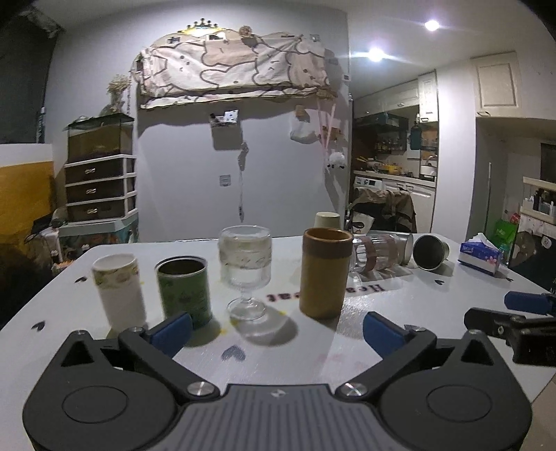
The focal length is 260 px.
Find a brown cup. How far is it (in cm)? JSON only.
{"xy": [327, 248], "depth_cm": 32.9}
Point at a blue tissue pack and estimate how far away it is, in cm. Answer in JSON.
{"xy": [475, 254], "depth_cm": 51.9}
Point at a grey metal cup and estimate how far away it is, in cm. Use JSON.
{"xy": [431, 251], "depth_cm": 52.9}
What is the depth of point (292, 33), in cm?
100.7
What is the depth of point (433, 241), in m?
0.520
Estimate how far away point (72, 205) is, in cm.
89.6
